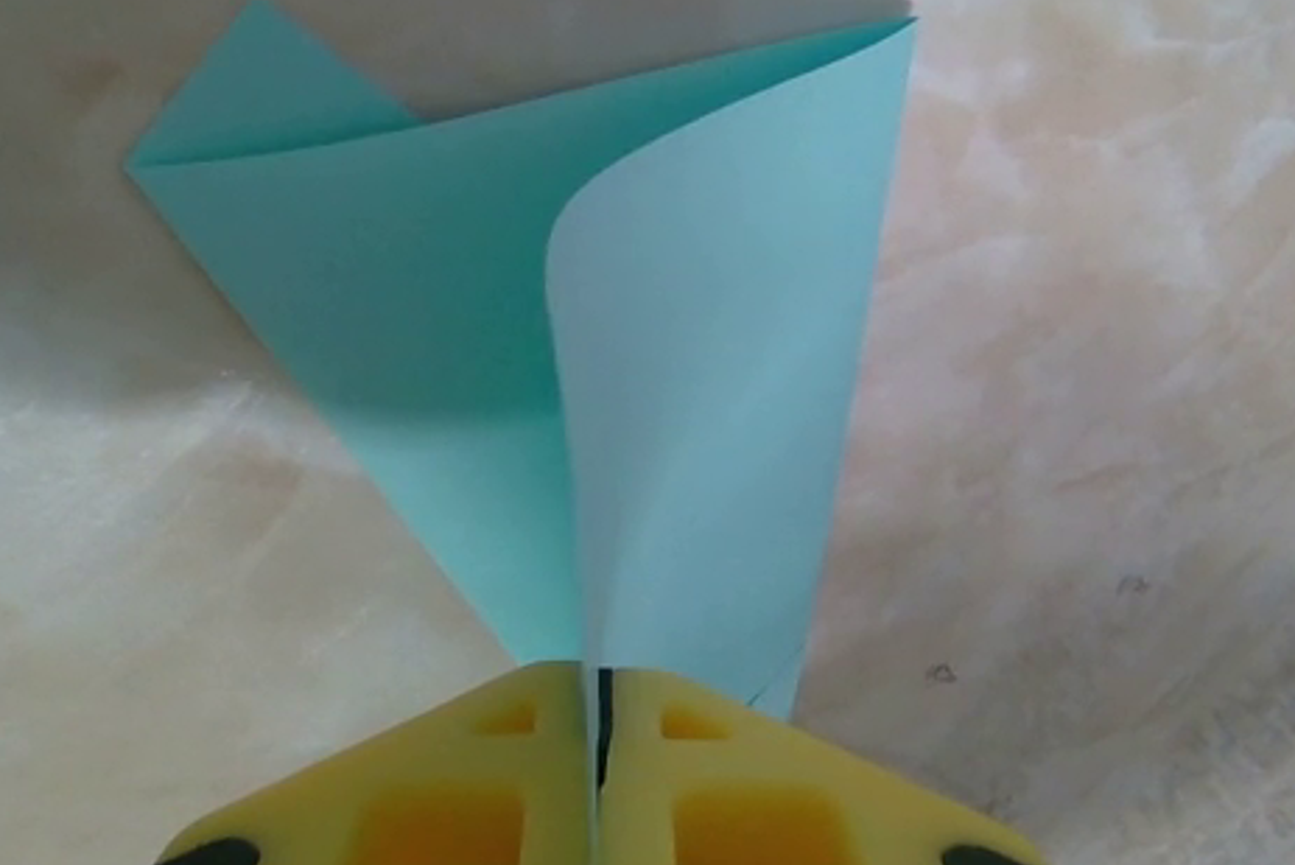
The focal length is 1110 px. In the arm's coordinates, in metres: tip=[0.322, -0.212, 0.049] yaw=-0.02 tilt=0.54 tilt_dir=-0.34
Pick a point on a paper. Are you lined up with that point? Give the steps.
Paper: at (569, 312)
Spot straight below the gripper: (446, 487)
Error right in the image ≈ 0.014 m
Error up in the image ≈ 0.018 m
Image right, in the arm's axes = (cos(yaw), sin(yaw)) = (cos(-0.02), sin(-0.02)) = (1.000, -0.020)
Image up, in the arm's axes = (-sin(yaw), cos(yaw)) = (0.020, 1.000)
Move = error right × image right + error up × image up = 0.014 × (1.000, -0.020) + 0.018 × (0.020, 1.000) = (0.014, 0.018) m
Goal = tip + move = (0.322, -0.212) + (0.014, 0.018) = (0.336, -0.194) m
Length of the move = √(0.014² + 0.018²) = 0.023 m
Lined up (within 0.02 m)? 0.023 ≥ 0.02, so no
